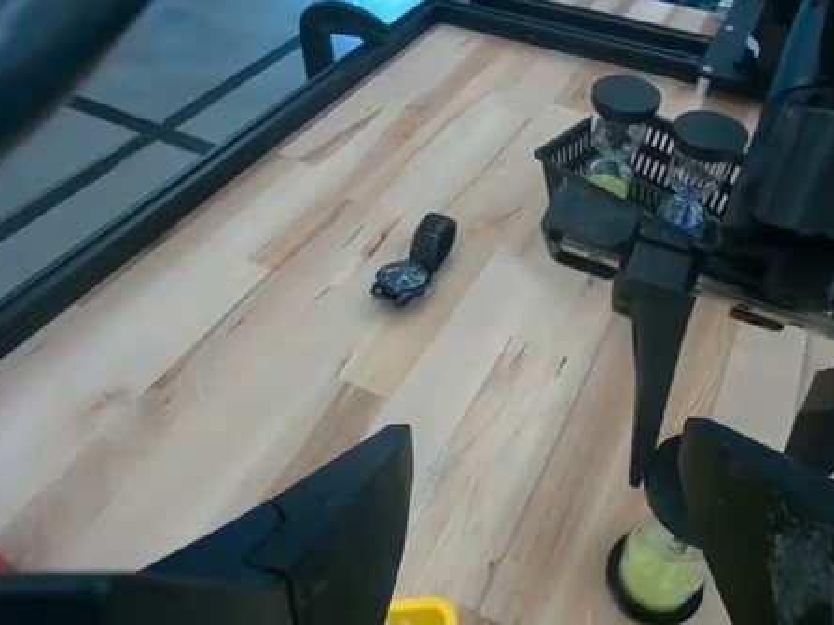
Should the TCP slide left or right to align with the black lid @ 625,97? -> That's right.
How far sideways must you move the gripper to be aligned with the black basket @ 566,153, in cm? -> About 3.9 centimeters to the right, I think.
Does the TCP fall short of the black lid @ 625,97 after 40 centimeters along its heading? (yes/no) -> no
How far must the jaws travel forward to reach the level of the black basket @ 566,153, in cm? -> 37.2 centimeters.
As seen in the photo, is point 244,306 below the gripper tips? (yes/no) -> No.
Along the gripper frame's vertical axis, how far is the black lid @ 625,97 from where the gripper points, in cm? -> Shift 7.0 centimeters up.
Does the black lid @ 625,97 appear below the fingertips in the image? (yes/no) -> No.
